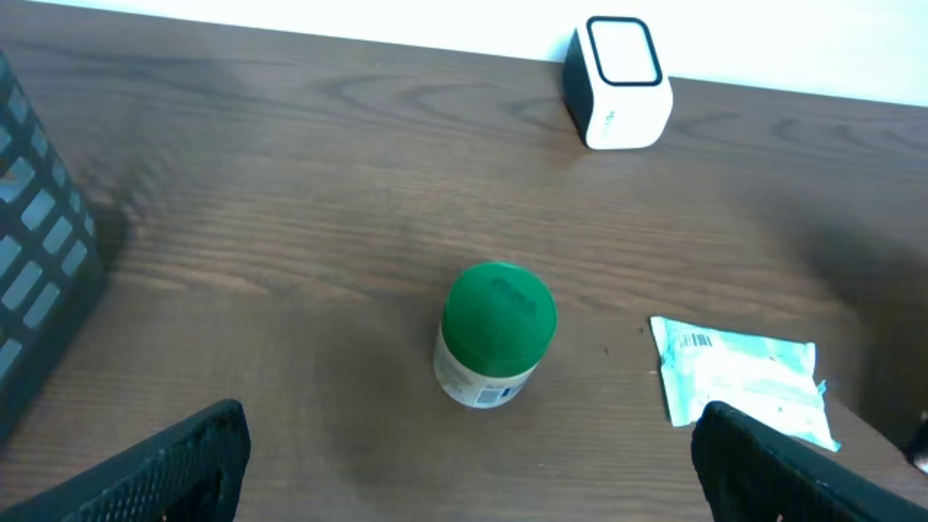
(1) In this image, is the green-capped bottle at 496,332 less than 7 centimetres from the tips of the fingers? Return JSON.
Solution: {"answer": false}
